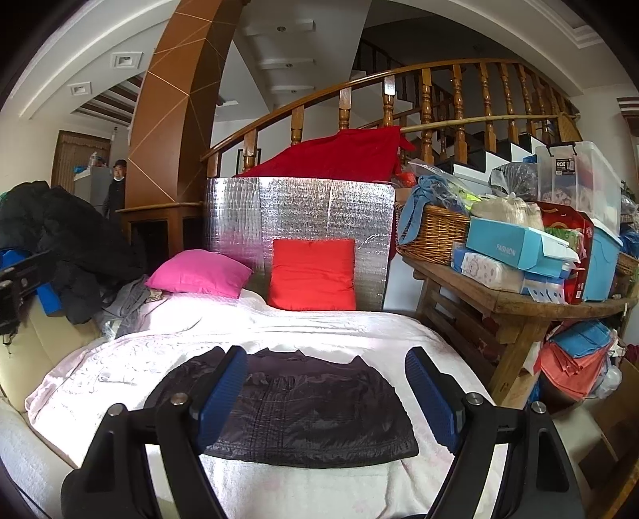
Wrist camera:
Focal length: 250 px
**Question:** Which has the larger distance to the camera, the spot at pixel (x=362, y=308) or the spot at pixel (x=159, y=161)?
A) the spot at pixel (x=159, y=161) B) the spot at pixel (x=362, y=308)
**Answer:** B)

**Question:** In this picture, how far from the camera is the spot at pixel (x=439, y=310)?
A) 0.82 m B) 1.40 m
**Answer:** B)

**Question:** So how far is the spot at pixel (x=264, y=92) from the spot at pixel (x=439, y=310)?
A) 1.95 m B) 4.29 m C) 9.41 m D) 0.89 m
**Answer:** B)

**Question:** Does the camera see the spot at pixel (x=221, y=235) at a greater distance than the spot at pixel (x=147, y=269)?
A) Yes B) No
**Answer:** A)

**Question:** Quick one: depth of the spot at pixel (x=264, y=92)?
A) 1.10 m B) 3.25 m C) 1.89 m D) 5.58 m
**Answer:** B)

